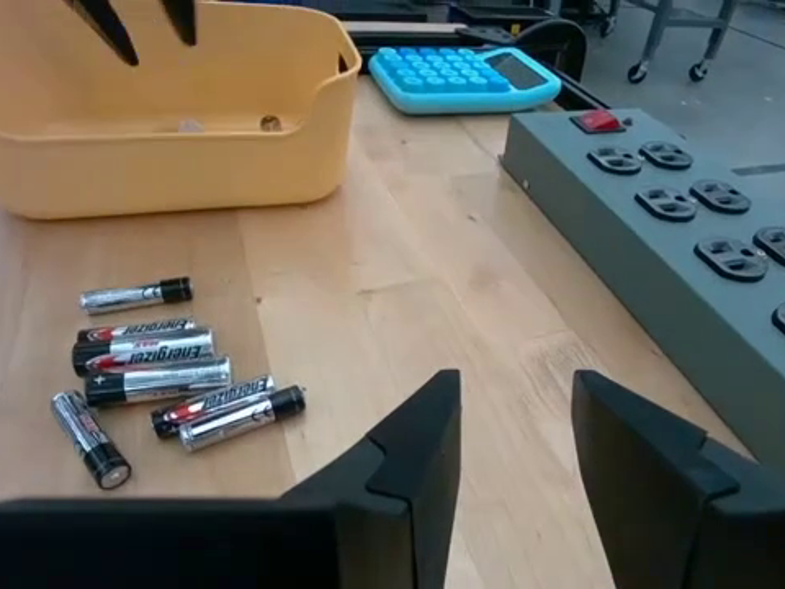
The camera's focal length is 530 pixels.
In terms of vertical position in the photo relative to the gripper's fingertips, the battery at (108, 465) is further down.
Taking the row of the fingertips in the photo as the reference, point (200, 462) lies below it.
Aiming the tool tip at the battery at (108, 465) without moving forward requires 12.8 cm left and 5.6 cm down.
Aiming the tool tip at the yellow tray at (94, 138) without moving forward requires 18.4 cm left and 3.9 cm up.
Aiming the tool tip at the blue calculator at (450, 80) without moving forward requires 2.6 cm left and 6.9 cm up.
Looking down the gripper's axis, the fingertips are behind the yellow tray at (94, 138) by 15.7 cm.
